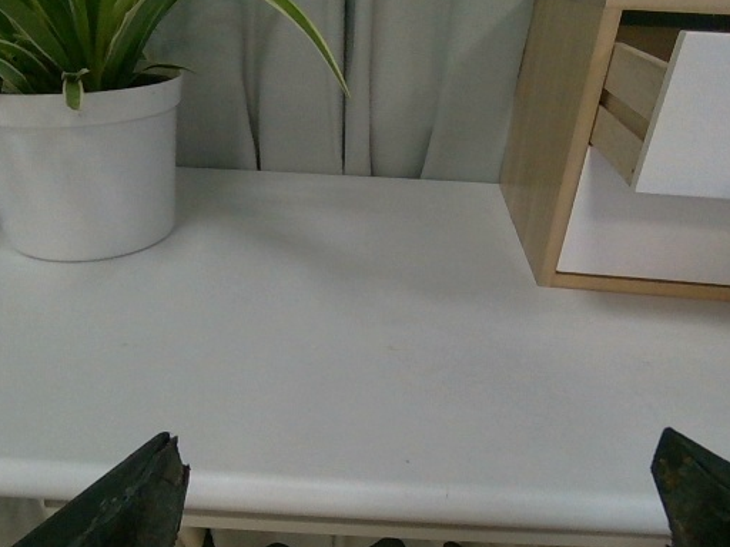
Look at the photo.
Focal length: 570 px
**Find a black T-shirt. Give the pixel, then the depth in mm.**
black T-shirt not found

